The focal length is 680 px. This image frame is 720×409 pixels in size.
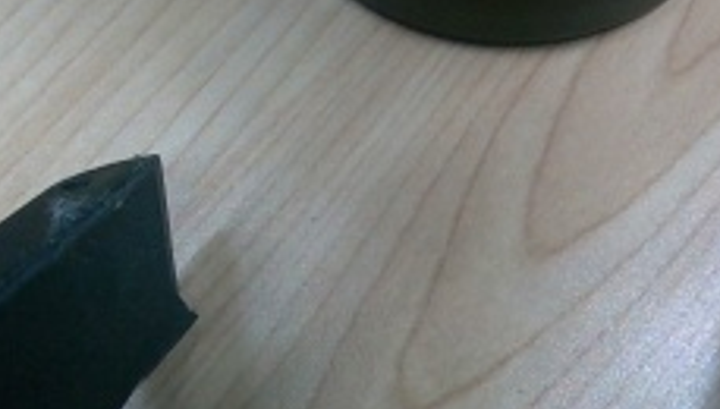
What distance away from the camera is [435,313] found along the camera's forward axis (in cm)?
9.5

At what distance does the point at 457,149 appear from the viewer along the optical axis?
0.341ft

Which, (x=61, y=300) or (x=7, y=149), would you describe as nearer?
(x=61, y=300)

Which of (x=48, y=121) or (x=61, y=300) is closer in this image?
(x=61, y=300)

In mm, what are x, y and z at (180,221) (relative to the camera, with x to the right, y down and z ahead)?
(-26, 2, 104)

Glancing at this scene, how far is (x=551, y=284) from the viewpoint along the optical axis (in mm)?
95

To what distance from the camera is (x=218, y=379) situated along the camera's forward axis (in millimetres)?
95

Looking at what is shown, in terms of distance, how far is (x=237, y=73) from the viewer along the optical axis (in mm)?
113

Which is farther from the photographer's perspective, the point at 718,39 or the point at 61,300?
the point at 718,39

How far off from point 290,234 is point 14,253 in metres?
0.040

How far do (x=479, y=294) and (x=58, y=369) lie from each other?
0.171 ft

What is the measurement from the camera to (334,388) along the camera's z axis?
0.305 feet

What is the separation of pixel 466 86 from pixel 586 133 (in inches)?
0.80

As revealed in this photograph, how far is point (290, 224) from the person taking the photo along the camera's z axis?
10.2 centimetres

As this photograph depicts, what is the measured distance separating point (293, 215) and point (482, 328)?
32 mm

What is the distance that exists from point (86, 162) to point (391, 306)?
0.053m

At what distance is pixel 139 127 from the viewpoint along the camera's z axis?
0.111 metres

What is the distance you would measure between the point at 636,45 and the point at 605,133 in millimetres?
18

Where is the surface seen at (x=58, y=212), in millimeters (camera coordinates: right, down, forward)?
(-31, 1, 74)

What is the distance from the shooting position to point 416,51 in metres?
0.111

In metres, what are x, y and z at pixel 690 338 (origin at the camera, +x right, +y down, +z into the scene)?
(0.045, 0.018, 0.090)
